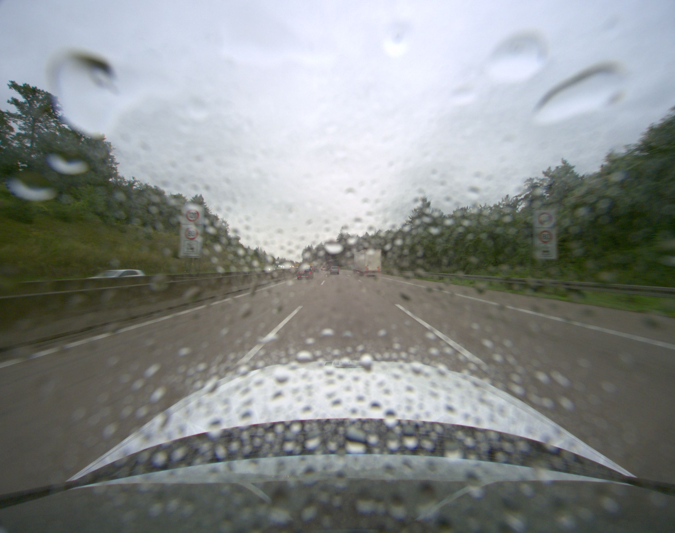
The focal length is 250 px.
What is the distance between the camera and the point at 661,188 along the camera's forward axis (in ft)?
43.3

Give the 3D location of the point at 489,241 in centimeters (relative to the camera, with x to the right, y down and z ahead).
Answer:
(1409, -223, 2411)

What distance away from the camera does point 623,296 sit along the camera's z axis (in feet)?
29.8

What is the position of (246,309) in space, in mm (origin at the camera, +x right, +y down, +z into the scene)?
(-3643, 1660, 9633)

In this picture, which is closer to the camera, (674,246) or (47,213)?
(674,246)

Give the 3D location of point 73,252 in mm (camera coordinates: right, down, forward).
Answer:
(-31700, -1435, 29834)

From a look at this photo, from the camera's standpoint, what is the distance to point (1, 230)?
89.8ft

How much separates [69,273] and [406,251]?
48046 millimetres

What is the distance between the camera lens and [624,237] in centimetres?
1403

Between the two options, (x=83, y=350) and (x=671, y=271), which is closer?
(x=83, y=350)

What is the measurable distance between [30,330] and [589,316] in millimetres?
13714

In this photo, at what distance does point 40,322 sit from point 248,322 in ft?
14.2

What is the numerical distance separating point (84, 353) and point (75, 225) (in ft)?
163

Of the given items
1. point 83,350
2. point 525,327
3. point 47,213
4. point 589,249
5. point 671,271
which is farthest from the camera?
point 47,213

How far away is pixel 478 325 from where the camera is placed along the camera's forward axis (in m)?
6.35

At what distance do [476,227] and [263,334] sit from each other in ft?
97.9

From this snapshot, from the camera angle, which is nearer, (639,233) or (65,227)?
(639,233)

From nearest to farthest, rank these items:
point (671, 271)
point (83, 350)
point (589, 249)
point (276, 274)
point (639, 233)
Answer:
point (83, 350) < point (671, 271) < point (639, 233) < point (589, 249) < point (276, 274)

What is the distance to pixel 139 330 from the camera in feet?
21.4

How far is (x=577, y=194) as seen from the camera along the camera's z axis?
15.0 meters

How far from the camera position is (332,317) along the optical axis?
773cm

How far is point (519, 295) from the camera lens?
12190 millimetres

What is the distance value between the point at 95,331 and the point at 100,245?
42.5 m
